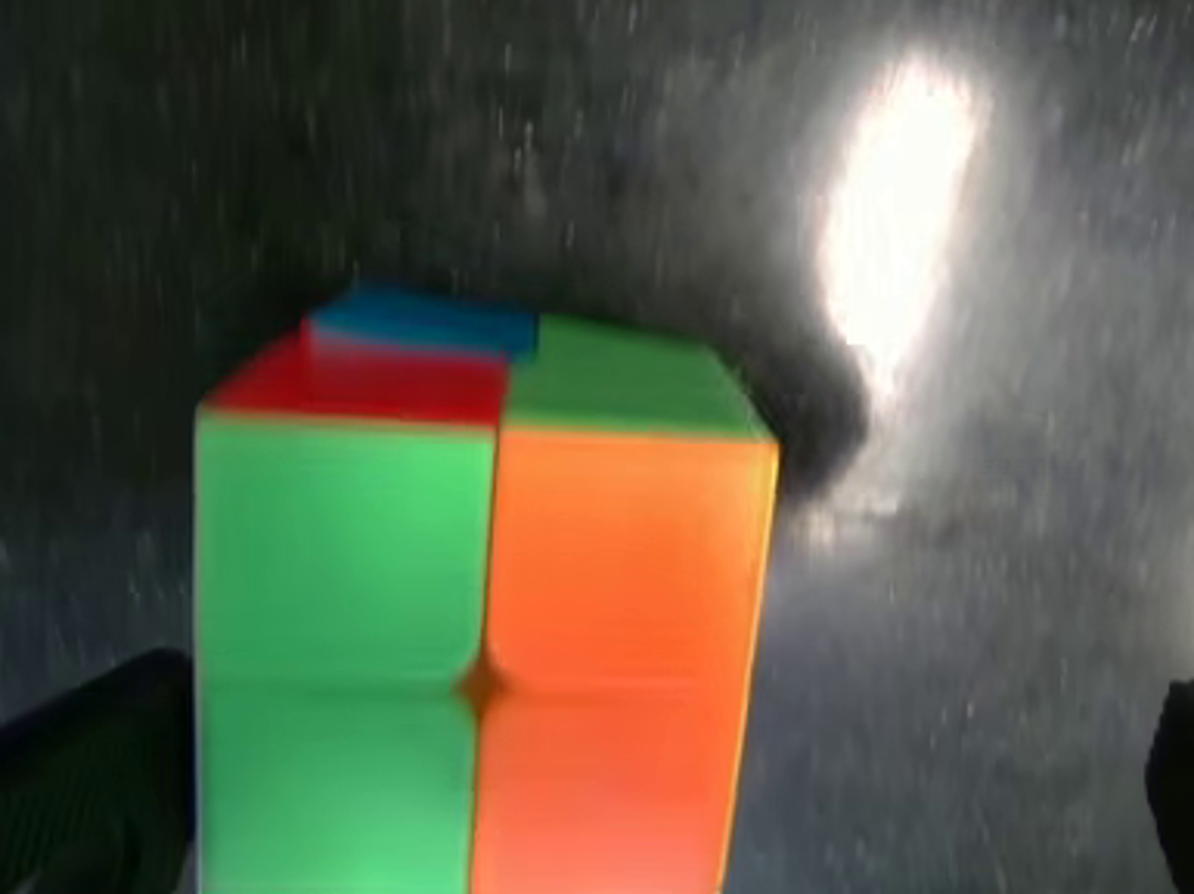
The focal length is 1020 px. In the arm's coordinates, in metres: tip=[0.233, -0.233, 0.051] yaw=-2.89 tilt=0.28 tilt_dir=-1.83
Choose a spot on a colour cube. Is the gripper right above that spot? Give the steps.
Colour cube: at (482, 622)
Where the gripper would land: (694, 675)
Offset right in the picture ≈ -0.020 m
Offset up in the picture ≈ 0.007 m
Picture right, in the arm's axes = (cos(yaw), sin(yaw)) = (cos(-2.89), sin(-2.89)) = (-0.969, -0.249)
Picture up, in the arm's axes = (-sin(yaw), cos(yaw)) = (0.249, -0.969)
Move = offset right × picture right + offset up × picture up = -0.020 × (-0.969, -0.249) + 0.007 × (0.249, -0.969) = (0.021, -0.002) m
Goal = tip + move = (0.233, -0.233) + (0.021, -0.002) = (0.254, -0.235) m
Length of the move = √(0.021² + (-0.002)²) = 0.021 m
Lined up (within 0.02 m)? 0.021 ≥ 0.02, so no
